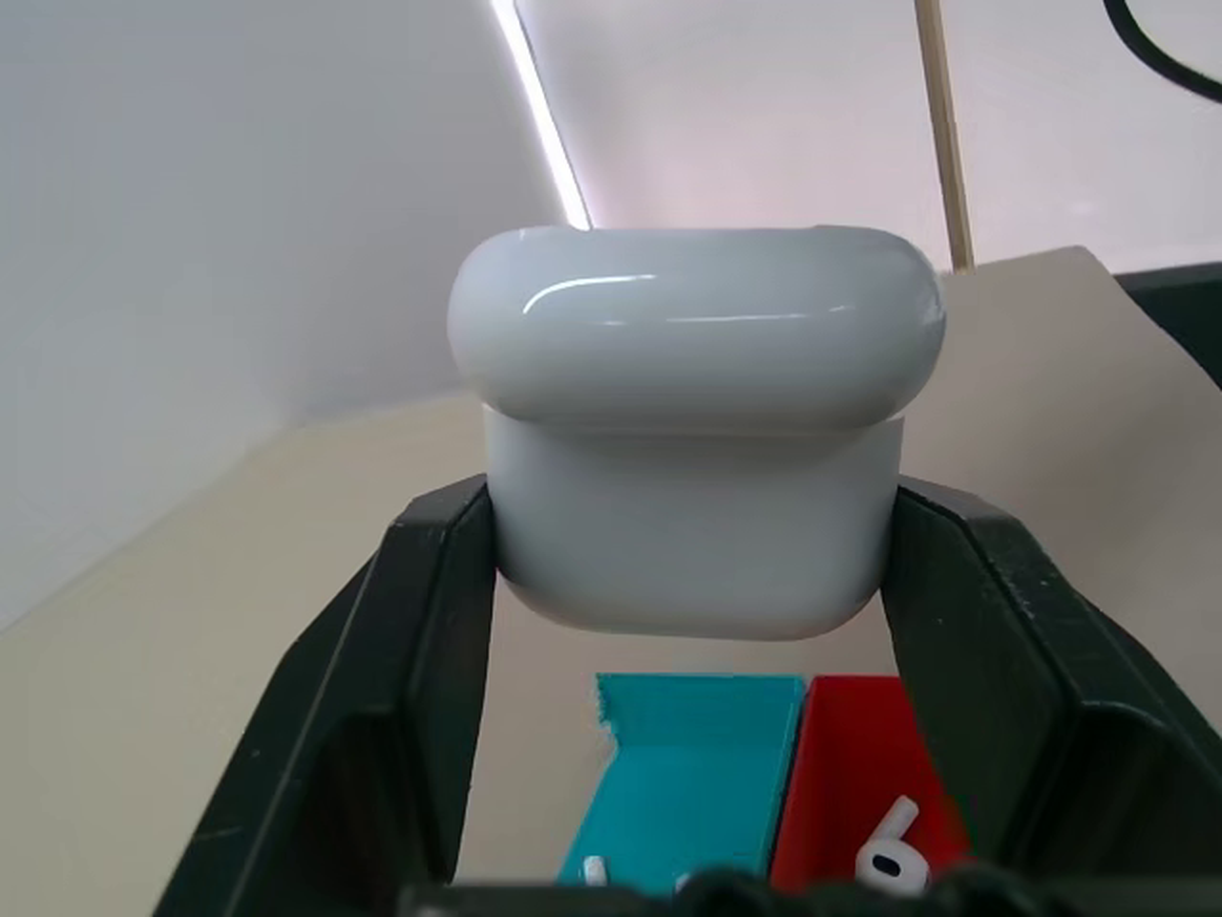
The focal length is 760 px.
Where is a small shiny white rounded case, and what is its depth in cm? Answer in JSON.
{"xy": [694, 390], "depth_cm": 7.4}
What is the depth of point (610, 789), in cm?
23.7
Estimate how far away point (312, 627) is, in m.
0.067
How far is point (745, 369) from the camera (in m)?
0.072
